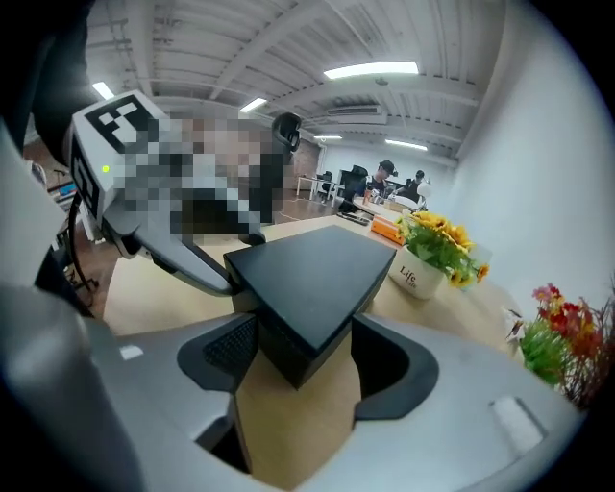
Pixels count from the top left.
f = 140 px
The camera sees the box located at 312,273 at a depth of 11 cm.
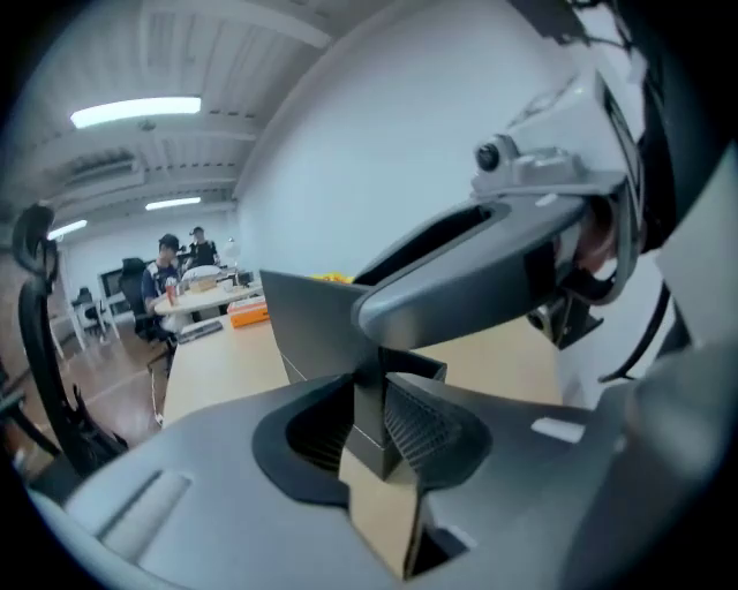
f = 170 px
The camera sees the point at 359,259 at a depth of 125 cm.
